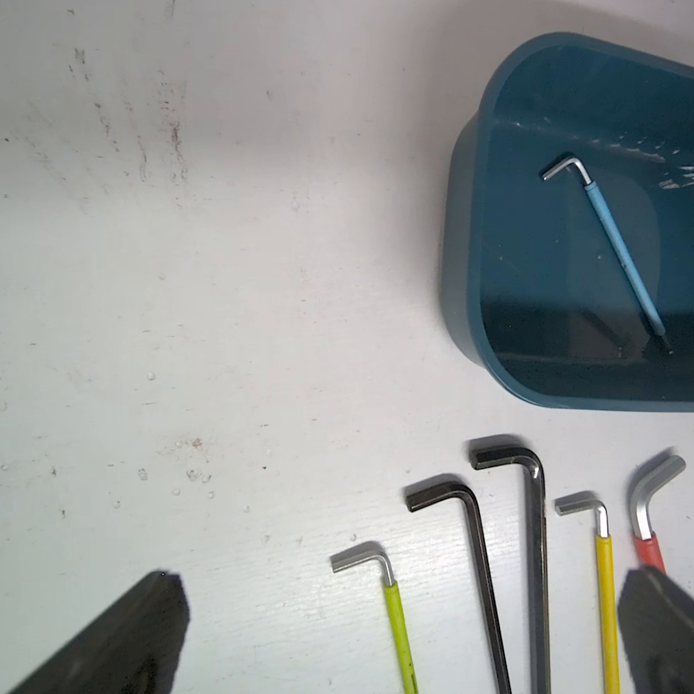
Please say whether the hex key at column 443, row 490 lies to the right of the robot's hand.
Yes

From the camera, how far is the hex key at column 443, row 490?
Roughly 26.6 centimetres.

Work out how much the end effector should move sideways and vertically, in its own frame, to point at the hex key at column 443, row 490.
Right by 2.1 centimetres / down by 11.0 centimetres.

